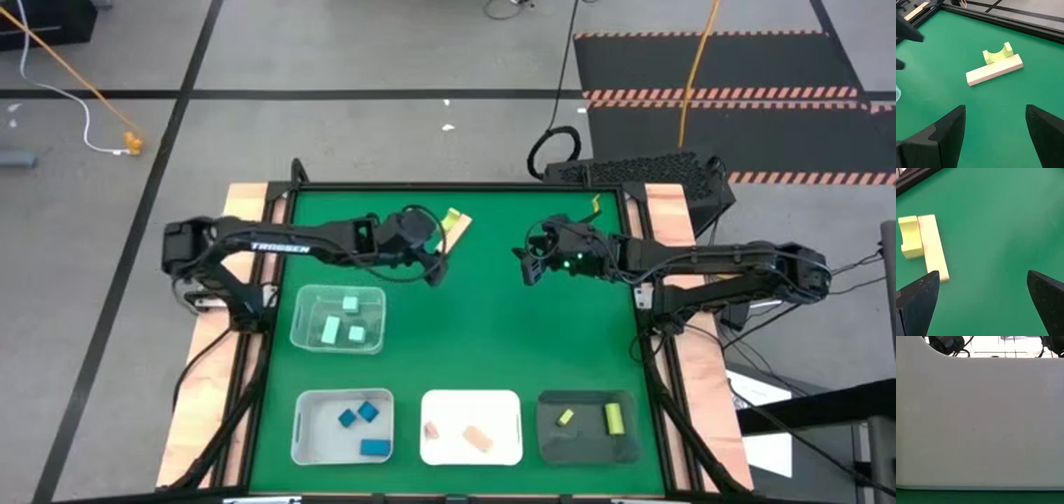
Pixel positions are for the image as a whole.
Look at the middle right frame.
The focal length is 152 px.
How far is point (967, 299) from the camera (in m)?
0.229
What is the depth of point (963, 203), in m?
0.310
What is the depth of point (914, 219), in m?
0.242
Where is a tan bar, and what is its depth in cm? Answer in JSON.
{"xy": [932, 246], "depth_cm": 24.3}
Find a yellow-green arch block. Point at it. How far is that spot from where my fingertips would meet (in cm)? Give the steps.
Where the fingertips would meet: at (983, 280), depth ≈ 11.0 cm
Yellow-green arch block: at (909, 237), depth ≈ 24.2 cm
Ahead = object depth − fingertip depth = 24.2 − 11.0 = 13.2 cm
Right of the fingertips ≈ -10.7 cm
Down from the fingertips ≈ -4.5 cm
Total distance = √(ahead² + right² + down²) = √(13.2² + (-10.7)² + (-4.5)²) = 17.6 cm
